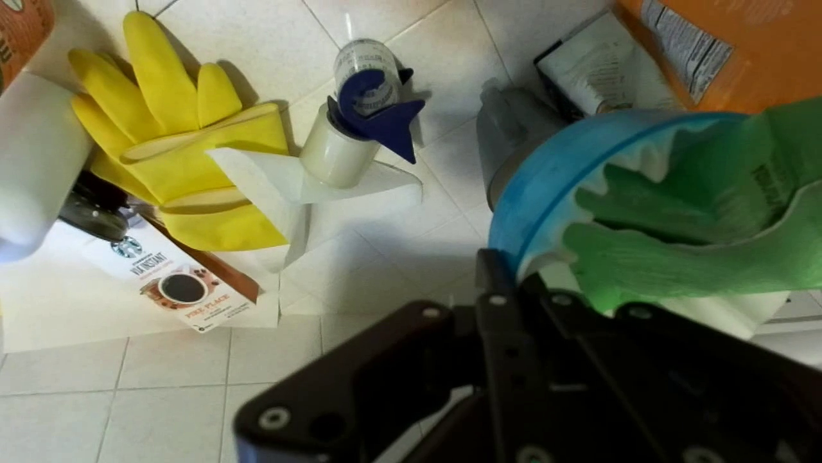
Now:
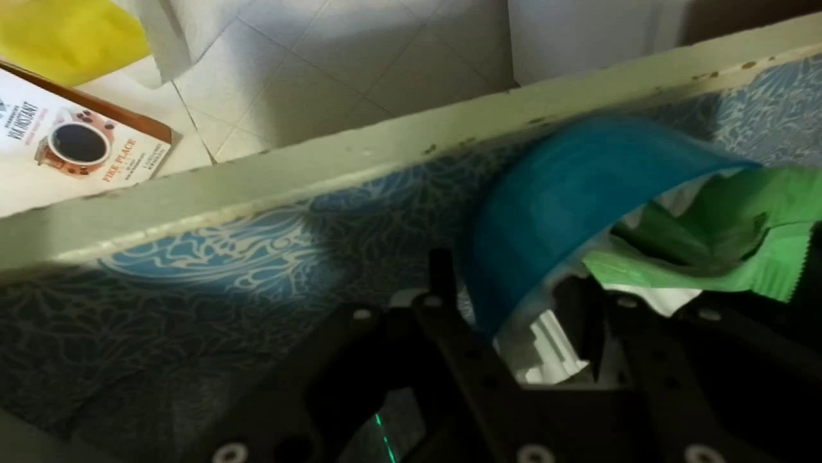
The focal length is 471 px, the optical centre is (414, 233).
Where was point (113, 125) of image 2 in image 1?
[218, 282]
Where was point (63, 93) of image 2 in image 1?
[192, 253]
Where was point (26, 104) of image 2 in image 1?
[159, 254]
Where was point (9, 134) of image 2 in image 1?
[132, 269]
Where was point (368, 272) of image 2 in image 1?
out of view
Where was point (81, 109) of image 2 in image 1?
[200, 267]
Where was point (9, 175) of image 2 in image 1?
[111, 294]
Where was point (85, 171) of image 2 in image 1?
[174, 306]
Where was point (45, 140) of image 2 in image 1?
[157, 280]
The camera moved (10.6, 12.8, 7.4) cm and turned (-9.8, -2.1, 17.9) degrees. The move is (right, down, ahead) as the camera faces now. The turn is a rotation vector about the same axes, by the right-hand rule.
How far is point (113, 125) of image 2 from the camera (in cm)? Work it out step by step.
In image 1: (218, 282)
Lens distortion: small
Corrected for the turn = (218, 282) rotated by (9.8, 2.1, -17.9) degrees = (252, 256)
Shift in x = 252 - 113 = 139 px
Pixels from centre = 252 - 414 = -162 px
Depth = (focal length * move right - pixels from centre * move ahead) / shift = (471 * 10.6 - (-162) * 7.4) / 139 = (4992.6 - (-1198.8)) / 139 = 6191.4 / 139 = 44.5 cm
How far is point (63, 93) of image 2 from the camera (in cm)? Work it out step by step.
In image 1: (192, 253)
Lens distortion: small
Corrected for the turn = (192, 253) rotated by (9.8, 2.1, -17.9) degrees = (218, 237)
Shift in x = 218 - 63 = 155 px
Pixels from centre = 218 - 414 = -196 px
Depth = (focal length * move right - pixels from centre * move ahead) / shift = (471 * 10.6 - (-196) * 7.4) / 155 = (4992.6 - (-1450.4)) / 155 = 6443 / 155 = 41.6 cm
